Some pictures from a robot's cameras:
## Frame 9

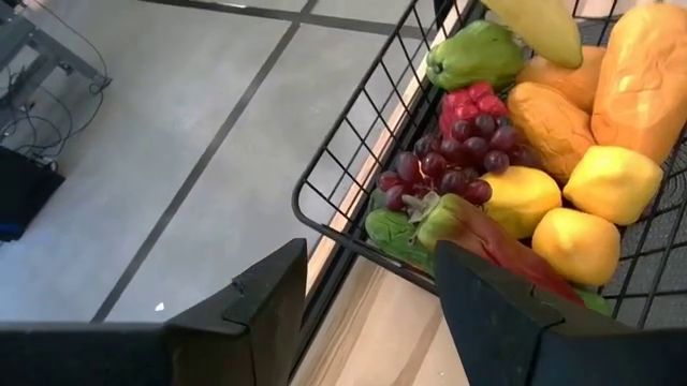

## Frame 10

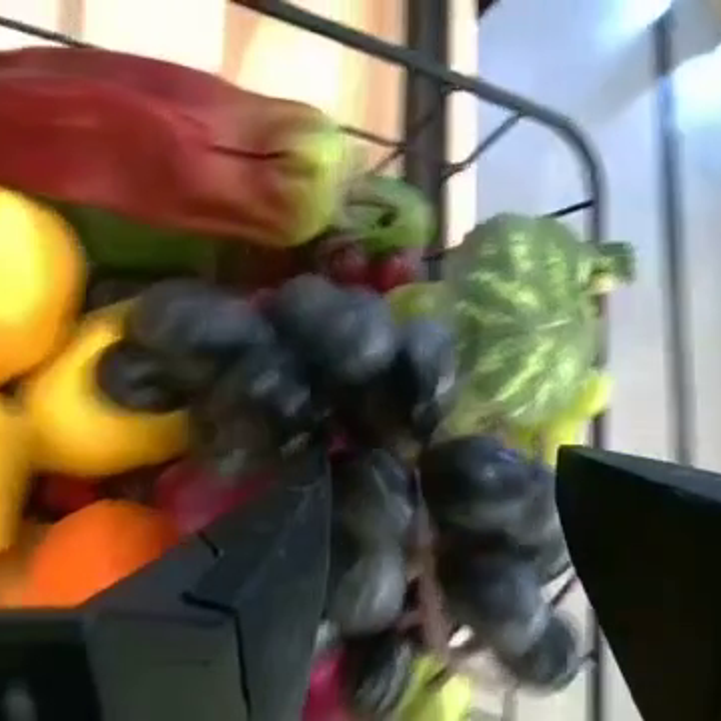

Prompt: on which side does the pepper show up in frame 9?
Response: Right.

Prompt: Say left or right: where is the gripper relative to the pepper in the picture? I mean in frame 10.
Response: Right.

